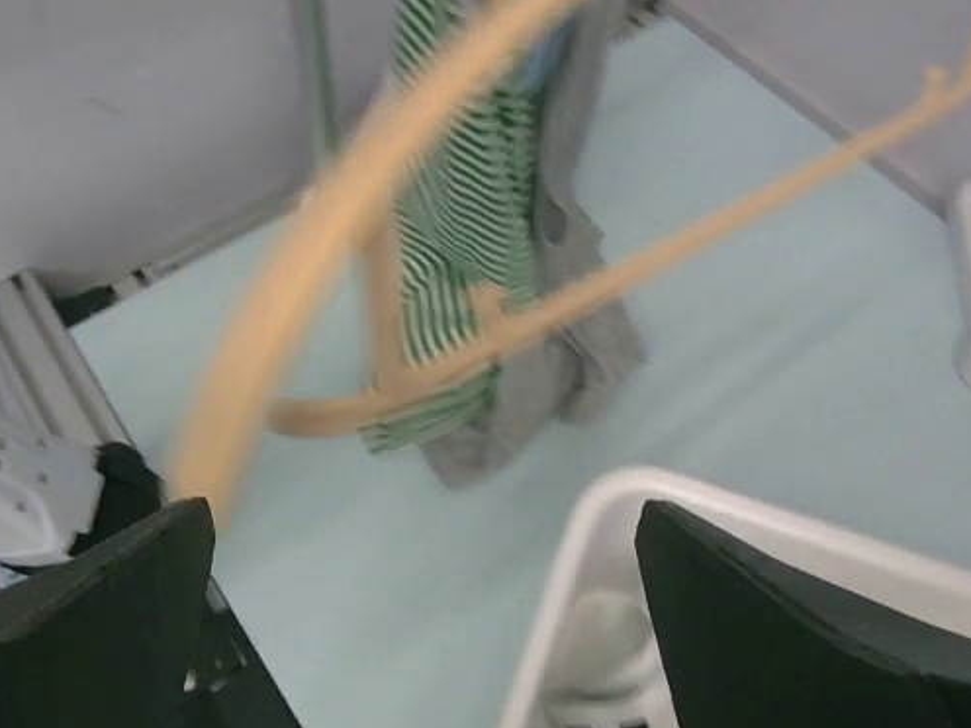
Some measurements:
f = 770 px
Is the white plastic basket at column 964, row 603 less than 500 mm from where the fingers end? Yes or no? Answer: yes
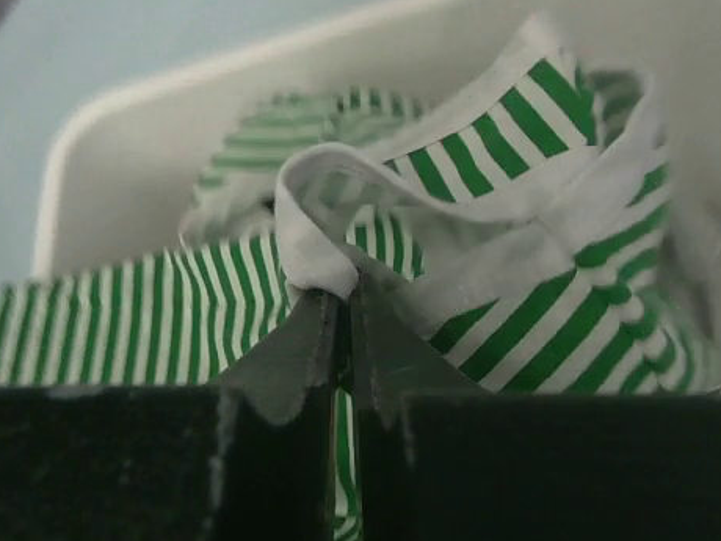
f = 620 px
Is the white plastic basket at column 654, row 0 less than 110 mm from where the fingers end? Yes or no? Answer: no
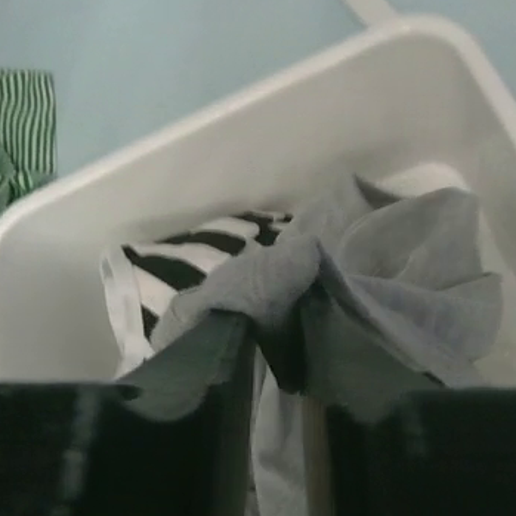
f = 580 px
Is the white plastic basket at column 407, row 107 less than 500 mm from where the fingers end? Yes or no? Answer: yes
